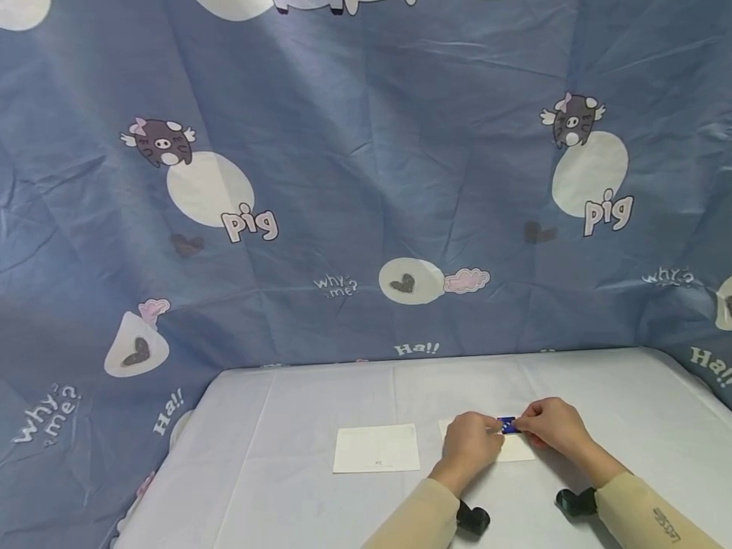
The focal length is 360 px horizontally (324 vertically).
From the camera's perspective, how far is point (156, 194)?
23.31 inches

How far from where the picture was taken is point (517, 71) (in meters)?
0.468

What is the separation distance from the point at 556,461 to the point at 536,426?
0.200 feet

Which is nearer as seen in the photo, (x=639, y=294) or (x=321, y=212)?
(x=321, y=212)

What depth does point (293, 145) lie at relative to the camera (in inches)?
21.18

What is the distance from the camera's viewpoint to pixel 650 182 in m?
0.560

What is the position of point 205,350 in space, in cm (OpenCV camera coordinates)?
(-33.6, 17.7, 77.0)

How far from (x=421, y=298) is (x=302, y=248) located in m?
0.248

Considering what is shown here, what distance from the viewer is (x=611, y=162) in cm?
55.3

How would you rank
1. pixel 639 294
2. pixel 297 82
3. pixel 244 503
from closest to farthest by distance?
pixel 297 82 < pixel 244 503 < pixel 639 294

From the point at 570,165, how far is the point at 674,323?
42.8cm

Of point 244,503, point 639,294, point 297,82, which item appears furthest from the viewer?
point 639,294

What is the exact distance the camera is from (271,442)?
26.07 inches

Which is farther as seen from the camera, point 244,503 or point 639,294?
point 639,294

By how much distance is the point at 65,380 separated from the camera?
481 mm

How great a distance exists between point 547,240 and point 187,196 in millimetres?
594

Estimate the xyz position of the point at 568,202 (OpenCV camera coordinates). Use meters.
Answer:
(0.313, -0.124, 0.558)

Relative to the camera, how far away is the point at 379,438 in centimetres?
64.4

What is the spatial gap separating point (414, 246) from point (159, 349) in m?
0.467

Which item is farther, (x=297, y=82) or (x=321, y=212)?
(x=321, y=212)

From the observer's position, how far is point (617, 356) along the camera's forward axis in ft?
2.567

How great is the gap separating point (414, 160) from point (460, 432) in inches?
18.60

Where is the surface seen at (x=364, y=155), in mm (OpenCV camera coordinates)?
(-2, -197, 542)
